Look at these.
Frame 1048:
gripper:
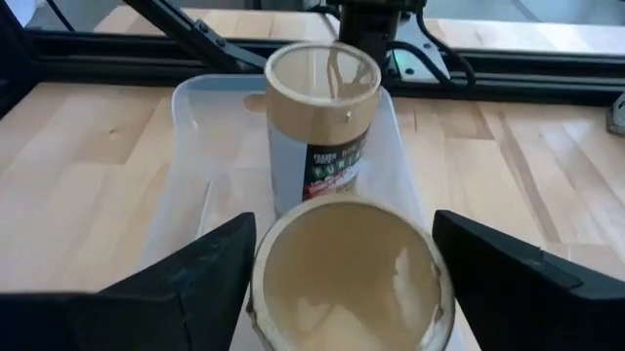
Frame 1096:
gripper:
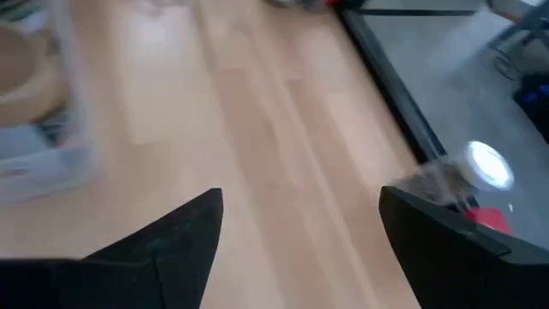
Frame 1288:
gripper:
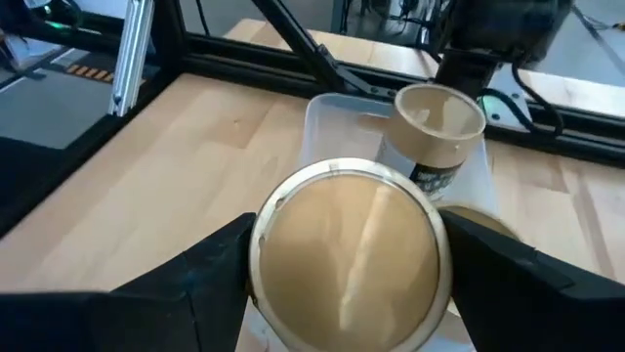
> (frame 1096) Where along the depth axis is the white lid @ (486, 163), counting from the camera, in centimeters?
25.7
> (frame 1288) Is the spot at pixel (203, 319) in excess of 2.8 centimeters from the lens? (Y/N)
Y
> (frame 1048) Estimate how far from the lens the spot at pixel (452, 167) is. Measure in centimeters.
27.8
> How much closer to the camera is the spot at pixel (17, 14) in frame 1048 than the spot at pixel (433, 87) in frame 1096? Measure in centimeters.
162.8
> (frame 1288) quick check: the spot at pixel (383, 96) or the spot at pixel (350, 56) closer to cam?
spot at pixel (383, 96)
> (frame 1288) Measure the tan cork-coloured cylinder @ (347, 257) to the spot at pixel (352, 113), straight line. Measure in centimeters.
30.0
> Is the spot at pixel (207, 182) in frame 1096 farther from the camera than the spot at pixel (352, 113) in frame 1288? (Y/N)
N
